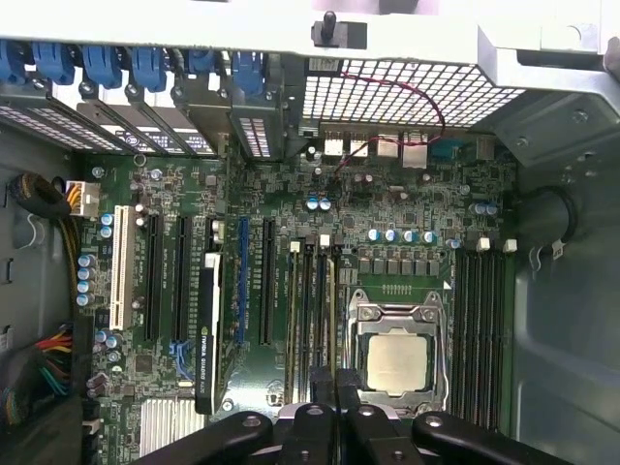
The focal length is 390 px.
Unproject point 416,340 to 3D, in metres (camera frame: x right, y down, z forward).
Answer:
(0.078, 0.074, 0.279)

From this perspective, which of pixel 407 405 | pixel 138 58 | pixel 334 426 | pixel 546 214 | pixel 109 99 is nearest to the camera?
pixel 334 426

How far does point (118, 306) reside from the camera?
262 mm

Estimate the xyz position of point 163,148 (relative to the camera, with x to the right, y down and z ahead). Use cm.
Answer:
(-9.9, -6.1, 26.2)

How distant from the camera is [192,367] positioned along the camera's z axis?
275 millimetres

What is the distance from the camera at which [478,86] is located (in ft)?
0.621

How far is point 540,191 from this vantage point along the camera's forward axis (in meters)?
0.258

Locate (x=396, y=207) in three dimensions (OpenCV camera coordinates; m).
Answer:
(0.066, -0.023, 0.288)

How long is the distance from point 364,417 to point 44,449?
7.99 inches

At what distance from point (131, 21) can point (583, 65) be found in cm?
17.8

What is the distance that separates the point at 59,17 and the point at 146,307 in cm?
18.8

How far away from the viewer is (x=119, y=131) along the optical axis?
0.224 meters

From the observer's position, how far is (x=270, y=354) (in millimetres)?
280

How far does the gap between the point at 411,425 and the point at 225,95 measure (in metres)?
0.150

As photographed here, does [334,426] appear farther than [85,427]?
No

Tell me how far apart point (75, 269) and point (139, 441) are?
5.20 inches

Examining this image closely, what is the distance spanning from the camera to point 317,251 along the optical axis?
0.279 meters

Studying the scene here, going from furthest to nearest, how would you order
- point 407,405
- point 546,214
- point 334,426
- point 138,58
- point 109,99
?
point 407,405 → point 546,214 → point 109,99 → point 138,58 → point 334,426

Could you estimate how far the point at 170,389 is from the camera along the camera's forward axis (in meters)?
0.276

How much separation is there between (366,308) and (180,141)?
0.171 m

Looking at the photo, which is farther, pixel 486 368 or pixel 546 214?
pixel 486 368

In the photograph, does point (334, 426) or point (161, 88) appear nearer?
point (334, 426)

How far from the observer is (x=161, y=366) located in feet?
0.906
